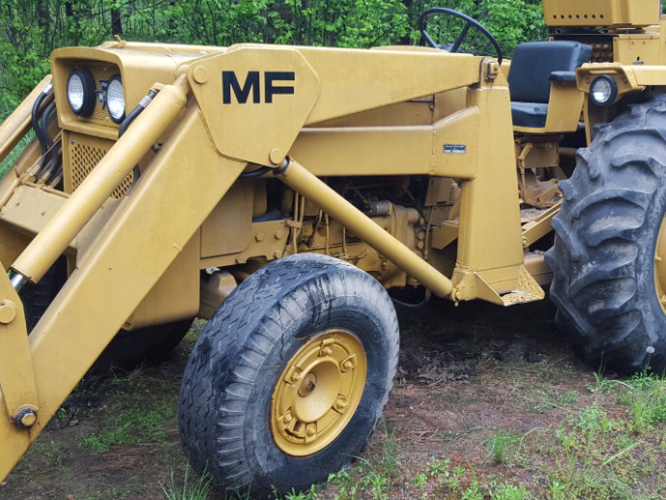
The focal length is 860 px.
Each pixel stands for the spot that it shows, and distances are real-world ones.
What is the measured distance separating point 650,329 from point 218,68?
2.51 meters

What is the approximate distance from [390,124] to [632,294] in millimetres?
1441

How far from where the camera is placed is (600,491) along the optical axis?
130 inches

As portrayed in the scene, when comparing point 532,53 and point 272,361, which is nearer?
point 272,361

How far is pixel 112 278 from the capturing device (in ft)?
9.82

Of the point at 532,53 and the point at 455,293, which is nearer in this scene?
the point at 455,293

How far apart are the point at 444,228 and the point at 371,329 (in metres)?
1.18

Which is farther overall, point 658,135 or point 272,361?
point 658,135

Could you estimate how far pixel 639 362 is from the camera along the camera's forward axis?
4.29m

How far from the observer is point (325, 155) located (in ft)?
12.2

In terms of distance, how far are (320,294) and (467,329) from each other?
7.12 ft

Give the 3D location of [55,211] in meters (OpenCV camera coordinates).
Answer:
(-1.15, -0.16, 3.64)

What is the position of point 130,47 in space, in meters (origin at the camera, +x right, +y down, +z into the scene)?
(-0.97, -0.97, 4.18)

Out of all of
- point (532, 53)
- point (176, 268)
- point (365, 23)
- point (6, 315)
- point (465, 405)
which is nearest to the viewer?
point (6, 315)

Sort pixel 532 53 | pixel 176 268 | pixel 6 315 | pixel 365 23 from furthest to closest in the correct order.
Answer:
pixel 365 23
pixel 532 53
pixel 176 268
pixel 6 315

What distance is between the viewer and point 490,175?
4205 mm

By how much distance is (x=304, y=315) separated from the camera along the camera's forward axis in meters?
3.20

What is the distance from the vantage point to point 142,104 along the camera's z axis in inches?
123

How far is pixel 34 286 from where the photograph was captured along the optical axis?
13.8ft

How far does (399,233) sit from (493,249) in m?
0.48

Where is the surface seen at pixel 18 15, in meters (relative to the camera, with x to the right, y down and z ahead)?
(-3.47, -2.59, 9.65)

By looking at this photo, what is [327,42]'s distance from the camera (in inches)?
398

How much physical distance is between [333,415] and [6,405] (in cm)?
123
